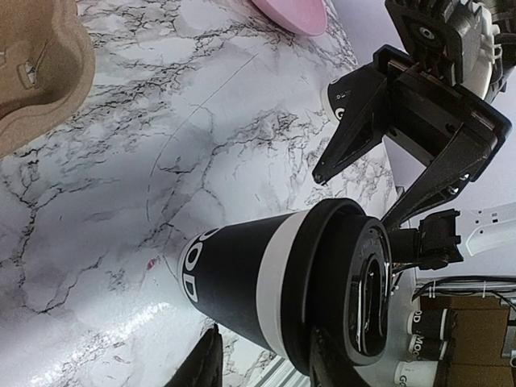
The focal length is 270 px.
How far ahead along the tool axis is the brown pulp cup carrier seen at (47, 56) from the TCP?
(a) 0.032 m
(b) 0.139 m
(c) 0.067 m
c
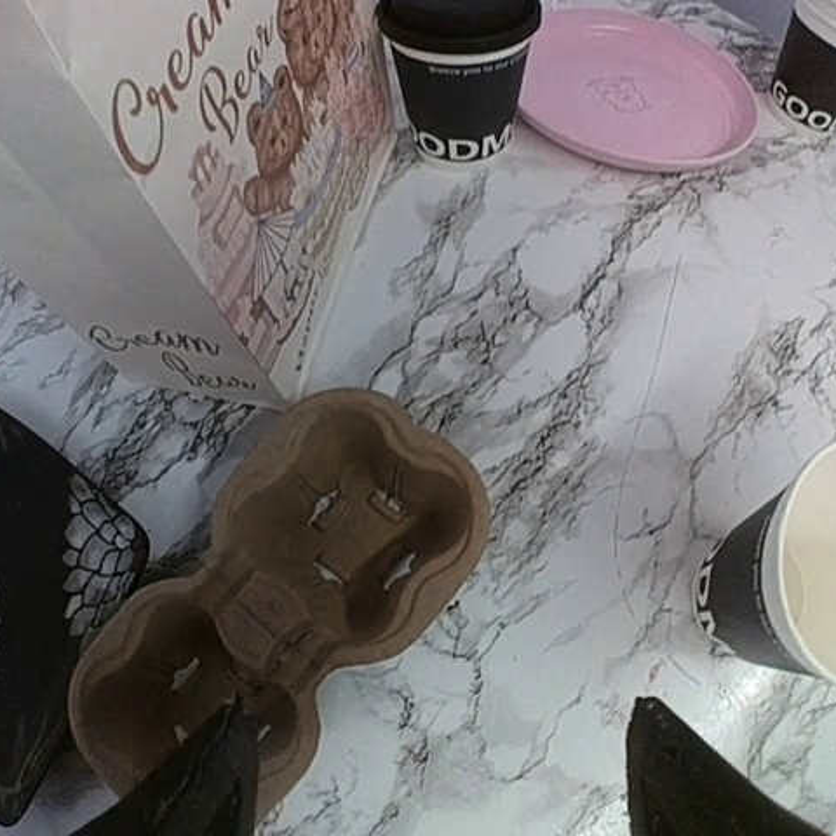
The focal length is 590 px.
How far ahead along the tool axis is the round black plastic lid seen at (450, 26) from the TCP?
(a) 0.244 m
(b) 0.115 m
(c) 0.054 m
a
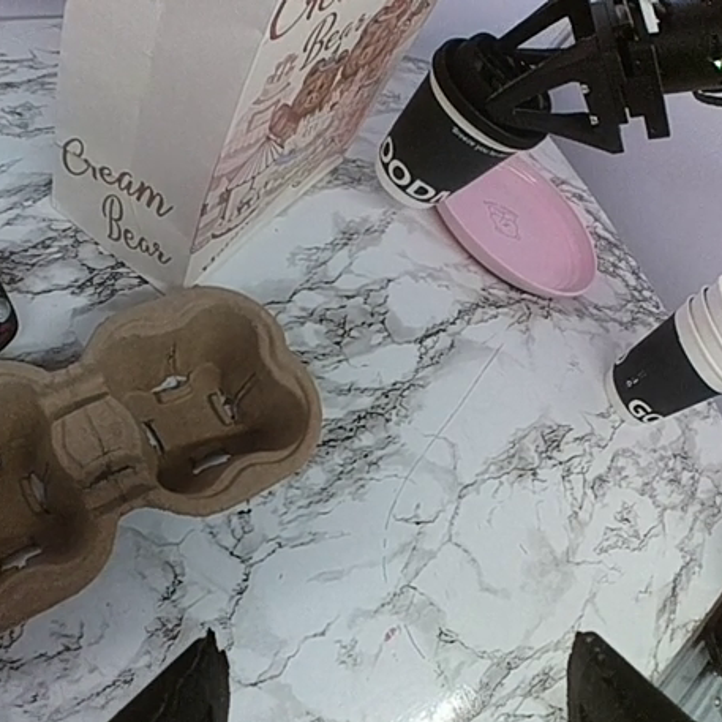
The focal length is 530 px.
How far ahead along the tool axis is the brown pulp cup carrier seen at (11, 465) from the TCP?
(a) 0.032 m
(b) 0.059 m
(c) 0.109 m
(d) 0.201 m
c
